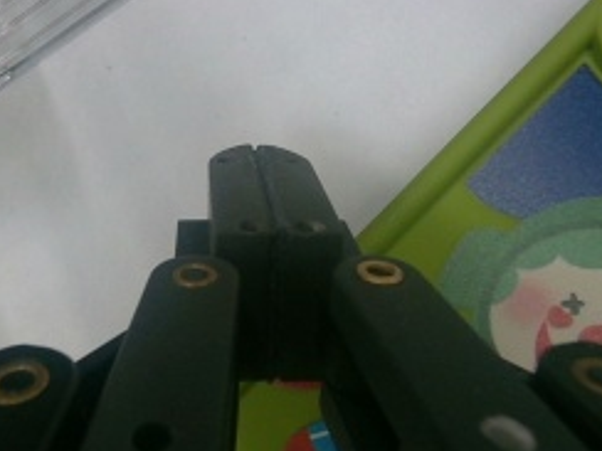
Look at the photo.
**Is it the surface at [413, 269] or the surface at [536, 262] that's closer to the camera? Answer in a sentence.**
The surface at [413, 269] is closer.

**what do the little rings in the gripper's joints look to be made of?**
brass-coloured metal

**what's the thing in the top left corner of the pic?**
a clear, see-through object with straight edges

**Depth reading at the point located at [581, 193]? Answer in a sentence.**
I'd estimate 97 mm.

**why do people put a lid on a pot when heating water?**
It keeps the heat and steam in, so the water boils faster.

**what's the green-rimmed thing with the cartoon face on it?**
It's a flat green item, maybe a toy or board, with a colourful clown-like picture on it.

